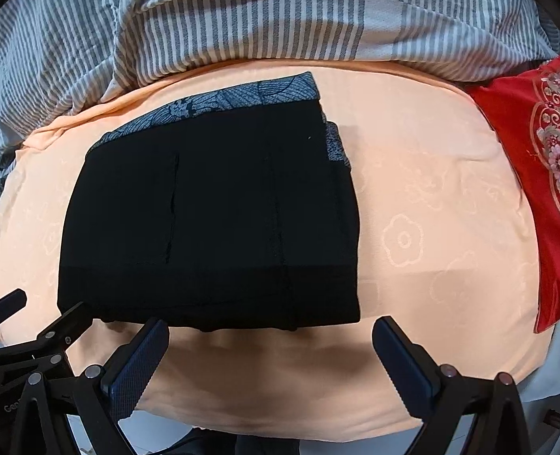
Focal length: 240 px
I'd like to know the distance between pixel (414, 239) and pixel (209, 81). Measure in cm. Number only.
34.5
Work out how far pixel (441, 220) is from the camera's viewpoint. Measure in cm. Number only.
21.7
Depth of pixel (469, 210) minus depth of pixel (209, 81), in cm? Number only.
-9.1
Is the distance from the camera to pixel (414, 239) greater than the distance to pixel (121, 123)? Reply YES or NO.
NO
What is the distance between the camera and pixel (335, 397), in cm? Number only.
18.4
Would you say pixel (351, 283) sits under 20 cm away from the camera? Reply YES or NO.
YES
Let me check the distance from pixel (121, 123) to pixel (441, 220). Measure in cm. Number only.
48.8
